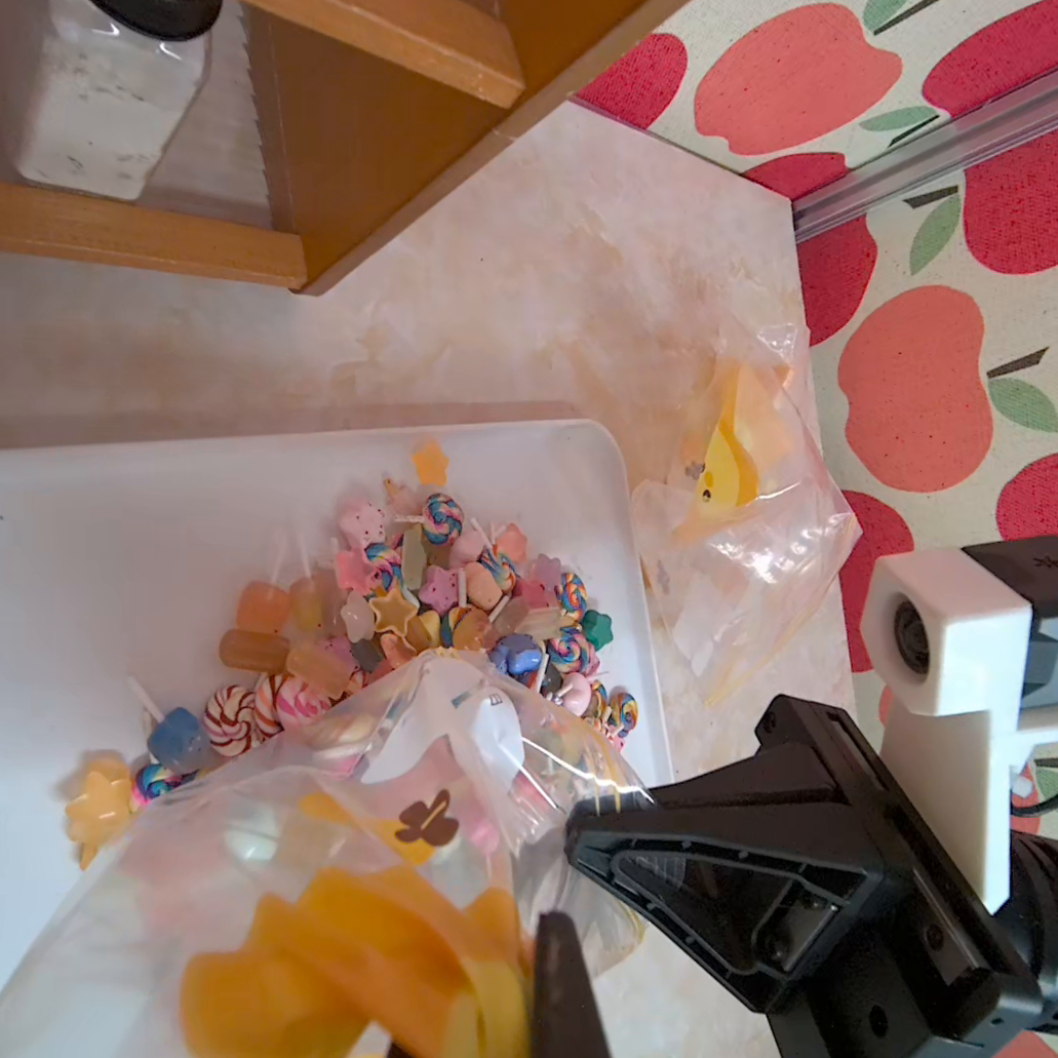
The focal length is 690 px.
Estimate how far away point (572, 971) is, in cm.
8.2
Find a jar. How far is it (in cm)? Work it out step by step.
Position in the image: (116, 60)
Edges: (17, 67), (200, 87)
Apparent size = √((200 - 17)² + (87 - 67)²) = 184 px
Real size ≈ 5.1 cm
Distance from the camera = focal length · real size / apparent size = 690 · 5.1 / 184 = 19.1 cm
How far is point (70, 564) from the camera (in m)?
0.25
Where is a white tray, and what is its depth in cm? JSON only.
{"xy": [68, 564], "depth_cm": 25.0}
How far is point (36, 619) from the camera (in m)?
0.24
